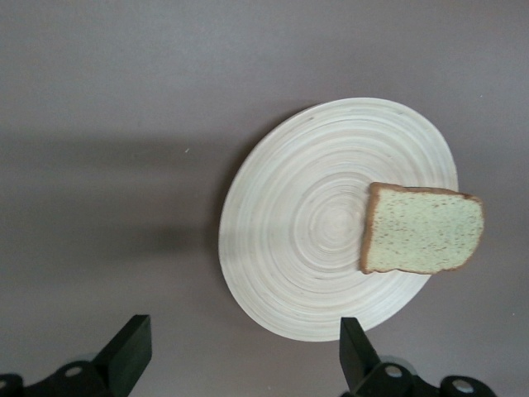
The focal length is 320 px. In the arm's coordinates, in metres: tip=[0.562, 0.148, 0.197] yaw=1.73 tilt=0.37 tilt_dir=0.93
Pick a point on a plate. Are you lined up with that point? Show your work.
Plate: at (306, 224)
Where the gripper would land: (208, 197)
Error right in the picture ≈ 0.111 m
Error up in the picture ≈ -0.042 m
Picture right, in the arm's axes = (cos(yaw), sin(yaw)) = (cos(1.73), sin(1.73)) = (-0.159, 0.987)
Picture up, in the arm's axes = (-sin(yaw), cos(yaw)) = (-0.987, -0.159)
Move = error right · picture right + error up · picture up = 0.111 · (-0.159, 0.987) + (-0.042) · (-0.987, -0.159) = (0.024, 0.116) m
New position = tip + move = (0.562, 0.148) + (0.024, 0.116) = (0.586, 0.264) m
Length of the move = √(0.024² + 0.116²) = 0.118 m
Lined up (within 0.02 m)? 0.118 ≥ 0.02, so no
